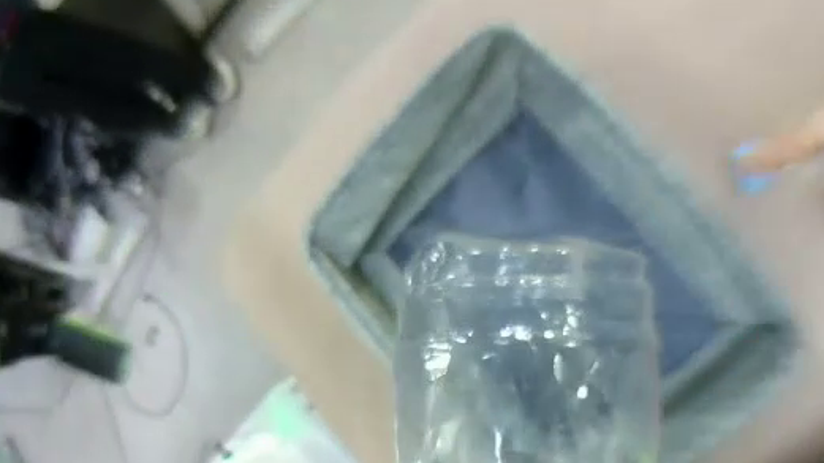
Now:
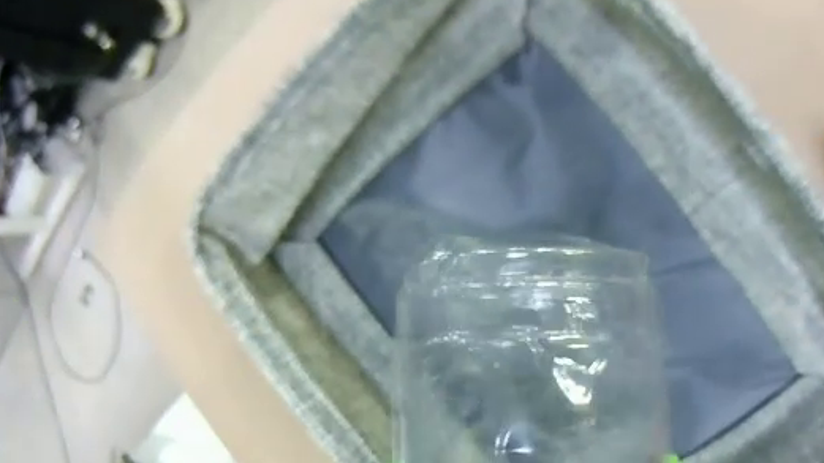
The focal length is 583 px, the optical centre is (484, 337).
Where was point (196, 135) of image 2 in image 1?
[293, 182]
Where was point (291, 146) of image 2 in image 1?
[371, 187]
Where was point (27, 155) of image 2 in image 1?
[91, 206]
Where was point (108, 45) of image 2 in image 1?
[173, 107]
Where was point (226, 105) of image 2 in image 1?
[316, 161]
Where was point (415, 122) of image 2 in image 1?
[449, 171]
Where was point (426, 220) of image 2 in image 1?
[460, 235]
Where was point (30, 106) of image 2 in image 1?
[93, 161]
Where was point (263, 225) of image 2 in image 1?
[352, 240]
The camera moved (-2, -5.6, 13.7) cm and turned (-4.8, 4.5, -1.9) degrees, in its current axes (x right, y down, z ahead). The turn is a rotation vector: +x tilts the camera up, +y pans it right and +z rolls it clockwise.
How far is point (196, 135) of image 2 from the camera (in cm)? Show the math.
Match in image 1: (293, 182)
Lens distortion: too large to triangulate
Estimated depth ≈ 32.4 cm
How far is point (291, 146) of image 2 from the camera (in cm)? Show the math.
Match in image 1: (371, 187)
Lens distortion: too large to triangulate
Estimated depth ≈ 24.5 cm
